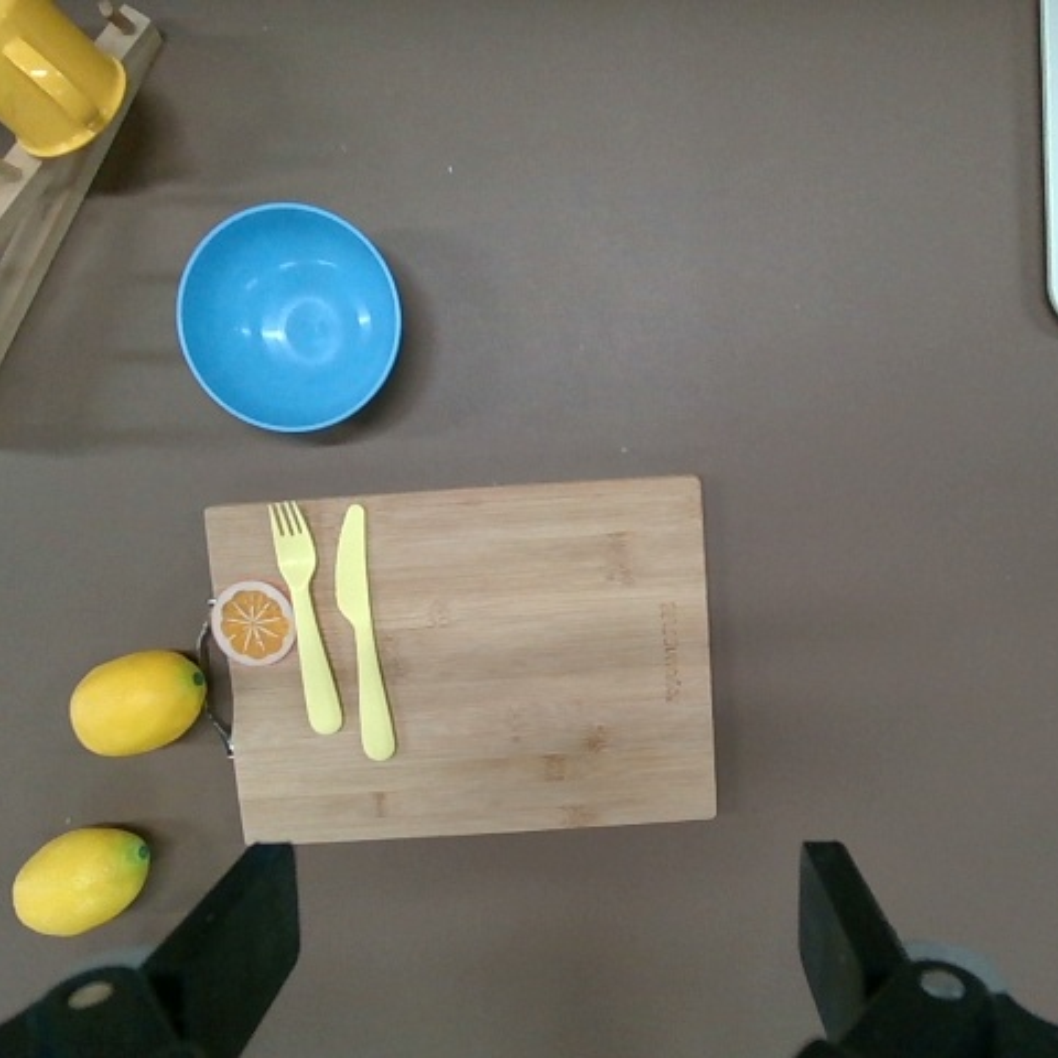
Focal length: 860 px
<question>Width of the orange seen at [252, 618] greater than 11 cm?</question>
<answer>No</answer>
